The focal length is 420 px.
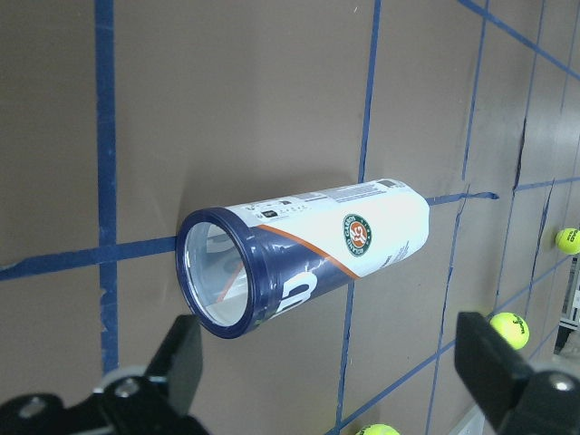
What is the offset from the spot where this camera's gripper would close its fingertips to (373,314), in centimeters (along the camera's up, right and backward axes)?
(-7.1, 7.3, -31.2)

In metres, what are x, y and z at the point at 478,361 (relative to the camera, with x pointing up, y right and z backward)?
(-0.043, 0.054, -0.126)

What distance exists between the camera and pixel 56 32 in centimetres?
20.2

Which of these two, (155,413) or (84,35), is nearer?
(155,413)

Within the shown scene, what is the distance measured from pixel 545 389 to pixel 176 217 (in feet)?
0.73

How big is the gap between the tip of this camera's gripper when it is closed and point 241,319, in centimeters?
9.0

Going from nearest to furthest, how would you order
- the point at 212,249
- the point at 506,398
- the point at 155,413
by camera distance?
the point at 155,413 < the point at 506,398 < the point at 212,249

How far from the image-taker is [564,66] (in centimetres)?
84.0

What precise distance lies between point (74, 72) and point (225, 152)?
0.10 m

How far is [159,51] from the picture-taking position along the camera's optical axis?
24.0 cm

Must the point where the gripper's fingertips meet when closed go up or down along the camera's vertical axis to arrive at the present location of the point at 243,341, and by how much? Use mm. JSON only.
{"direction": "down", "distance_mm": 59}

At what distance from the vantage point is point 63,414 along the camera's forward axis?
0.10m

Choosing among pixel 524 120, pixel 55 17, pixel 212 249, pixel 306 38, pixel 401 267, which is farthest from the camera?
pixel 524 120

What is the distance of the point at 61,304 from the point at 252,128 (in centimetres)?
16.2

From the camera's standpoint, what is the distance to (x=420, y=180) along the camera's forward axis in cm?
49.1

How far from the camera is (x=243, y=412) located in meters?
0.35

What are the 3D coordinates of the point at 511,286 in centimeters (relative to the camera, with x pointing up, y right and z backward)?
(-14.4, 43.5, -86.1)

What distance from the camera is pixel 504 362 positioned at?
0.360 feet

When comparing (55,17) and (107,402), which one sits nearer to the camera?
(107,402)

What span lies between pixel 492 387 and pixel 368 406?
0.42 m

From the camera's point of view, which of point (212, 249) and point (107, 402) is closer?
point (107, 402)

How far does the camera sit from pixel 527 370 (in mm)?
108

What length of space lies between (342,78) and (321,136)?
2.11 inches

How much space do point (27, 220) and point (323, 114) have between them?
22.7 centimetres

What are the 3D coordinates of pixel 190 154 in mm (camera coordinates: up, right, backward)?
(39, -67, -267)

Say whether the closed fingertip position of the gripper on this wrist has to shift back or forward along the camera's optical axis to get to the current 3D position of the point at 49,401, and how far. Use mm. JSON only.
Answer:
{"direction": "back", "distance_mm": 65}

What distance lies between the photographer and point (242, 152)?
0.973 feet
